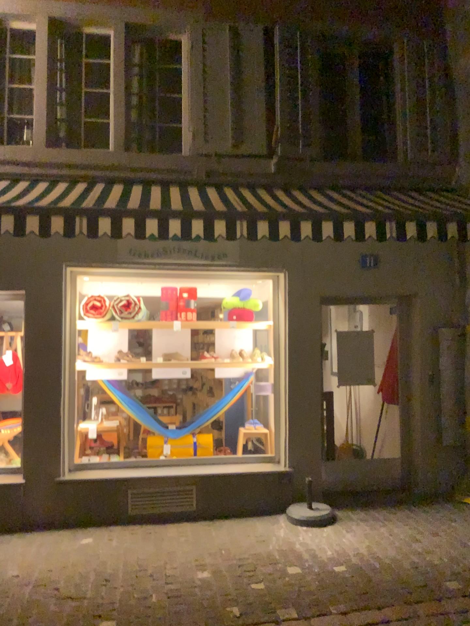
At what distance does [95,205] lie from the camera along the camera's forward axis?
410 centimetres

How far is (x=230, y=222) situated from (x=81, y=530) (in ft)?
10.3

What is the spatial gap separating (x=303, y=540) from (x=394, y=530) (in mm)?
832

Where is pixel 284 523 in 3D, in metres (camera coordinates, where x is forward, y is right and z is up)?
(4.78, 0.46, -1.98)

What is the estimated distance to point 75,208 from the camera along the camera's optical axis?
397 centimetres

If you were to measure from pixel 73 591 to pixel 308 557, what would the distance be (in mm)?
1739

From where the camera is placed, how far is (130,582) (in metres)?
3.75

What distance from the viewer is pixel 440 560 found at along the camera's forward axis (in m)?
3.98

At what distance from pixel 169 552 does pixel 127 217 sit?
2679 millimetres

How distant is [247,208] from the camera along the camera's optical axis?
4328mm

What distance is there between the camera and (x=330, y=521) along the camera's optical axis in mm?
4730

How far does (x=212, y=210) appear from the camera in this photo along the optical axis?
4184 millimetres

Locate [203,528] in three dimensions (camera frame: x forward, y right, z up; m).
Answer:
(4.78, -0.28, -2.02)

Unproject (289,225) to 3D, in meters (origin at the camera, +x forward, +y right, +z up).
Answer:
(4.02, 0.42, 0.62)

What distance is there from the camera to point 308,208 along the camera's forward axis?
4.38 m

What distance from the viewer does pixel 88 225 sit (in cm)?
379
